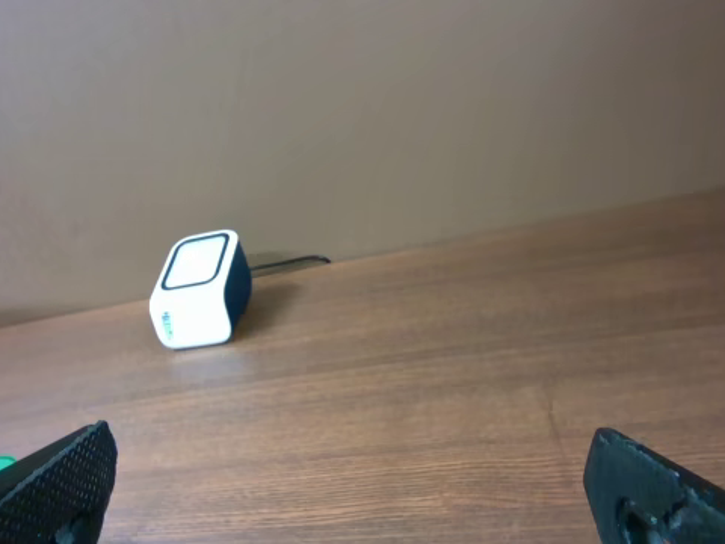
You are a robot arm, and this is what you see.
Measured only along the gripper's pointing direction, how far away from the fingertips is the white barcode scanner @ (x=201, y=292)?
38.2 centimeters

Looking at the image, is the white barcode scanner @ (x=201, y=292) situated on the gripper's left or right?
Left

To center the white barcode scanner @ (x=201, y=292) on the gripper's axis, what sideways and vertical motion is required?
15.8 centimeters to the left; 16.2 centimeters down

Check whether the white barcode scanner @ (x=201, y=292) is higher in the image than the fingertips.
Yes

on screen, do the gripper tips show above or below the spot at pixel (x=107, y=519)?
Above

